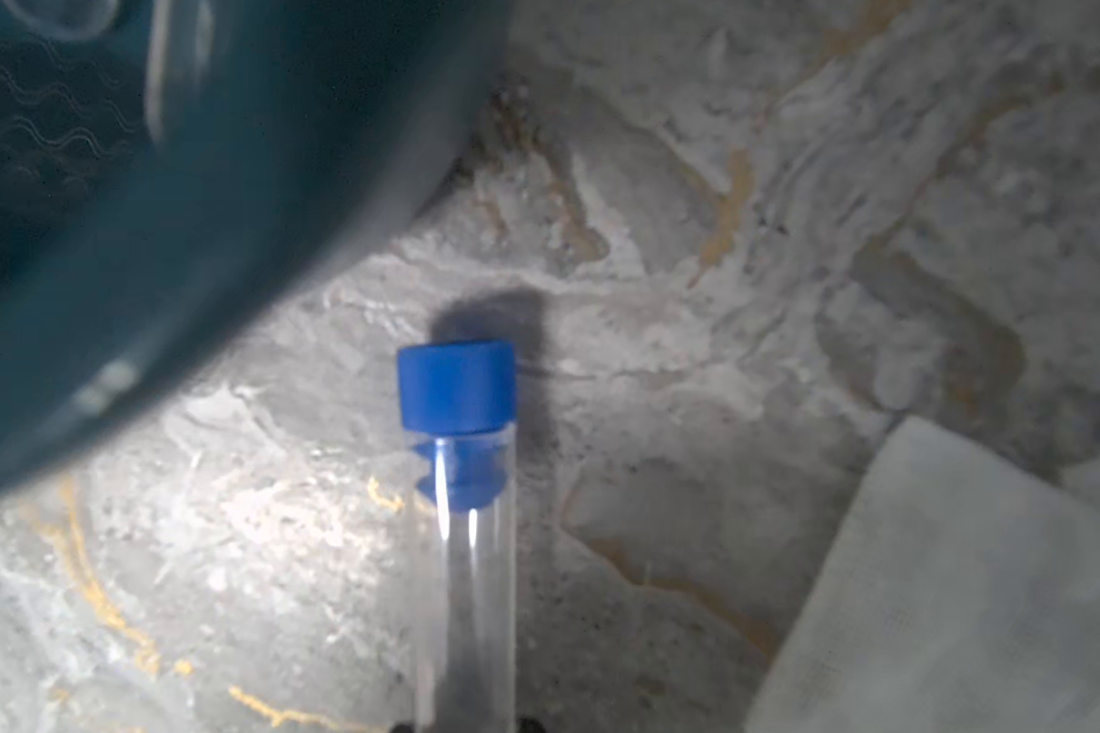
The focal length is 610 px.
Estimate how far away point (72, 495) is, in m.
0.10
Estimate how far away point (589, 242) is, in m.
0.08
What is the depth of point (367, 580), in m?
0.09
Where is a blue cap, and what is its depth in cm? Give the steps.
Location: (460, 377)
Opposite edges: (398, 393), (515, 385)
Apparent size = sqrt((515 - 398)**2 + (393 - 385)**2) = 117 px
Physical size ~ 1.5 cm
Distance = focal length * physical size / apparent size = 610 * 1.5 / 117 = 7.8 cm
